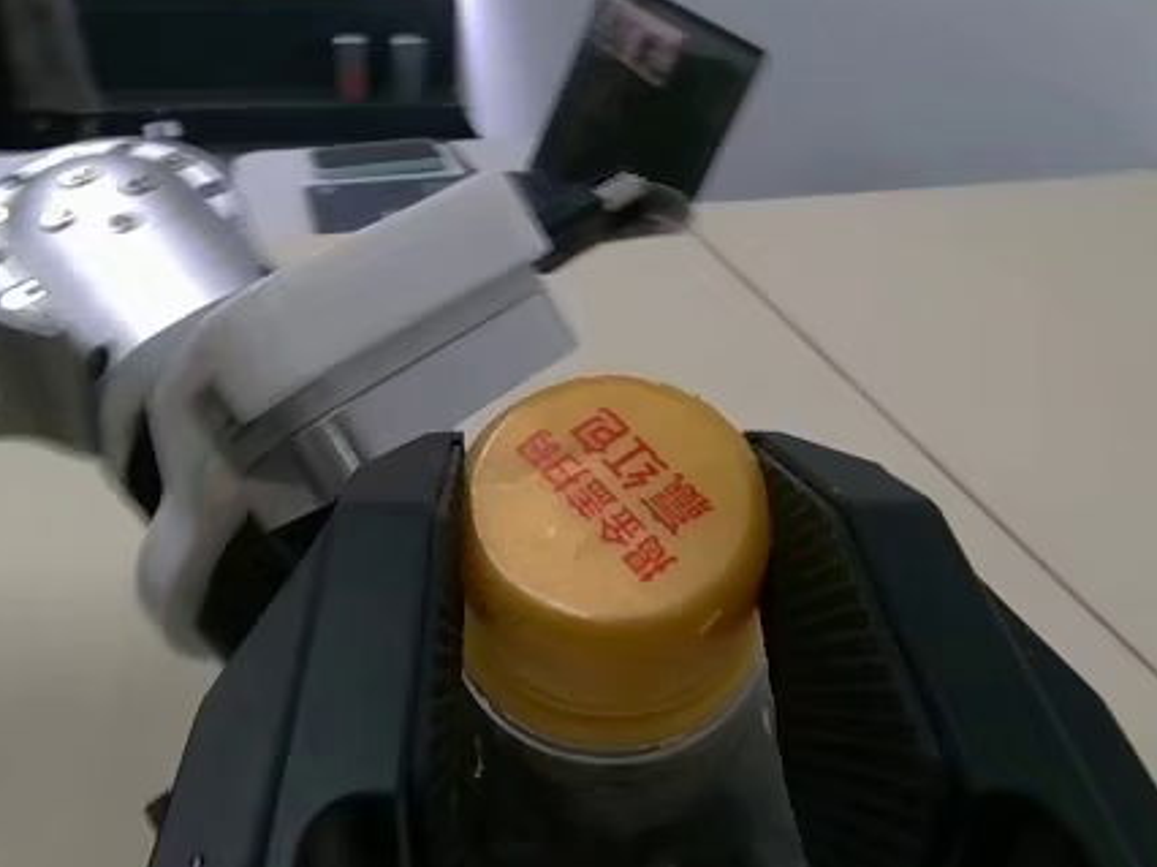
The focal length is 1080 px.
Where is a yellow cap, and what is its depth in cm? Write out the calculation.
Pixel: (612, 487)
Opposite edges: (617, 376), (617, 748)
Size in pixels = 748 - 376 = 372 px
Actual size ≈ 3.2 cm
Distance = focal length × actual size / size in pixels = 1080 × 3.2 / 372 = 9.3 cm
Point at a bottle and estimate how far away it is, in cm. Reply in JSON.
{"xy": [631, 854], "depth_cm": 9.8}
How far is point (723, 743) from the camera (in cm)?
9.4
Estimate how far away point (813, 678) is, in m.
0.080
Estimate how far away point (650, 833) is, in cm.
9.7
